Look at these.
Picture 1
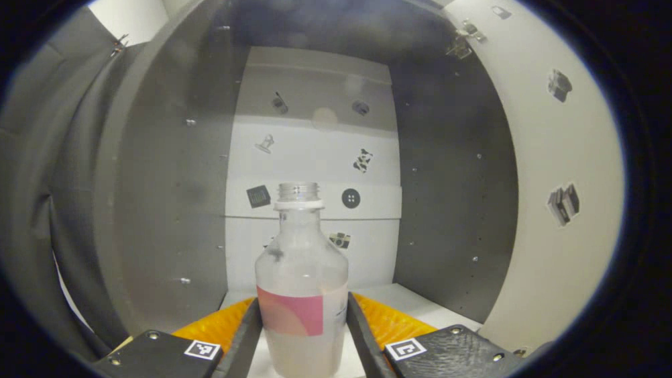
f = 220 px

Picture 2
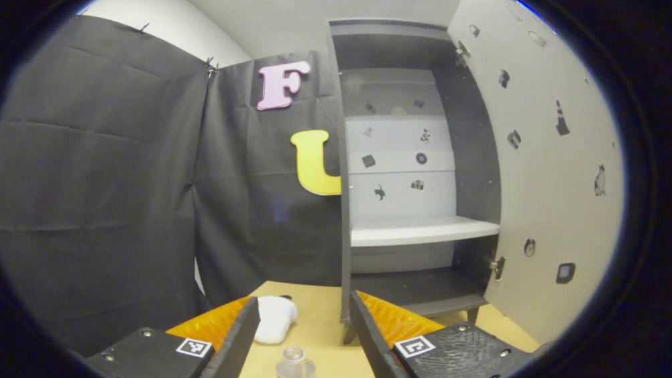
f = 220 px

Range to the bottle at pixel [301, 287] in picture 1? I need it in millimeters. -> Estimated at 100 mm.
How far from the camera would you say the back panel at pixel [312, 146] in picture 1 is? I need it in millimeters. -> Maybe 450 mm.
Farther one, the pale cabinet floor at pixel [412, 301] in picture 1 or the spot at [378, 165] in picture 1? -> The spot at [378, 165] in picture 1 is deeper.
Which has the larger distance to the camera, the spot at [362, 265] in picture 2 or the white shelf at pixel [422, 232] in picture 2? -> Farther: the spot at [362, 265] in picture 2
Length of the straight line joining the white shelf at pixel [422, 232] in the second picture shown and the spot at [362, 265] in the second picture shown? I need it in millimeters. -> That's roughly 323 mm.
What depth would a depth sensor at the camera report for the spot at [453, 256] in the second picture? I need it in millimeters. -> It's about 696 mm away.
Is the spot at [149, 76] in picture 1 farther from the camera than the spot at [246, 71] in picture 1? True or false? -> false
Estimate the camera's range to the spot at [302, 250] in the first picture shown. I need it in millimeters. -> I'd say 111 mm.
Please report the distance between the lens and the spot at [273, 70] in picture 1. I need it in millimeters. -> I'd say 433 mm.
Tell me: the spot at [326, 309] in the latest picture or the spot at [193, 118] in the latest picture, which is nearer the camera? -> The closer one is the spot at [326, 309] in the latest picture.
